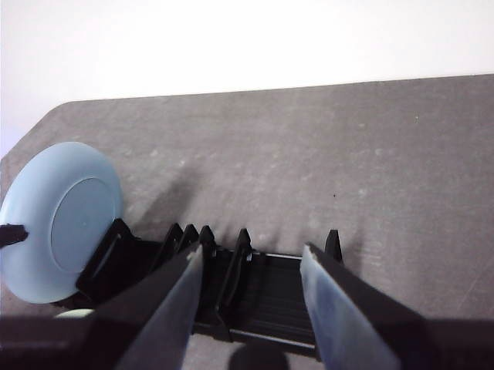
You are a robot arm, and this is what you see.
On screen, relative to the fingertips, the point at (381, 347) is lower.
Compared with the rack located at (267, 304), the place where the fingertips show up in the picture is higher.
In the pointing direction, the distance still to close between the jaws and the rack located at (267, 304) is 23 cm.
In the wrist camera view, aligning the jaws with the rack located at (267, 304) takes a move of 2 cm to the right and 22 cm down.
